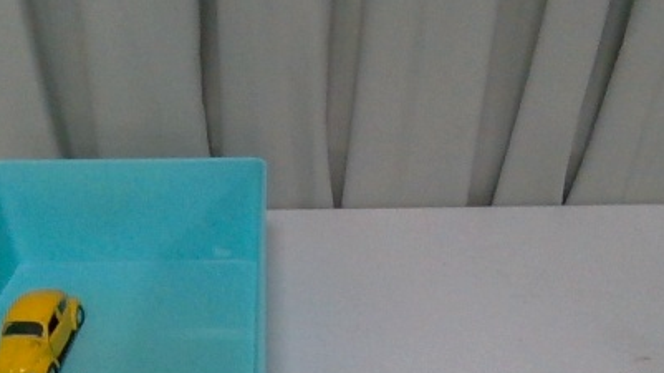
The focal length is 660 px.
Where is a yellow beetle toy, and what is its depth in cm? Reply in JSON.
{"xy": [32, 340], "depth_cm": 44.3}
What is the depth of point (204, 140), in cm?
62.0
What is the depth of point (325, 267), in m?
0.631
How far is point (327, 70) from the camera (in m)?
0.600
